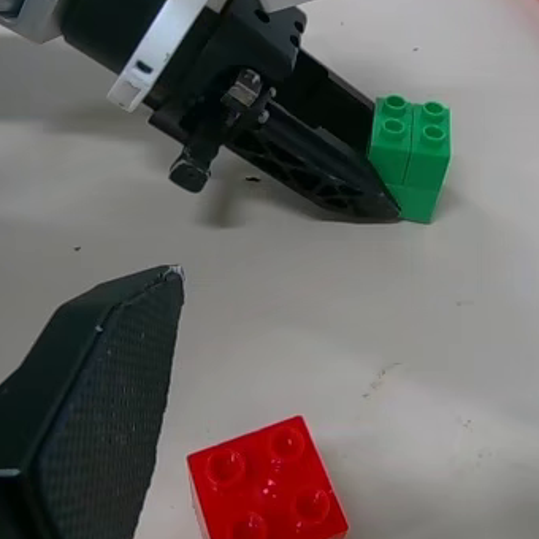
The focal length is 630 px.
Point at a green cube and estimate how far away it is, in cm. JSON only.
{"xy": [419, 156], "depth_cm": 22.7}
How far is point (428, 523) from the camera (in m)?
0.176
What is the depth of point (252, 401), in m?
0.192
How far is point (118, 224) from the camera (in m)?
0.227
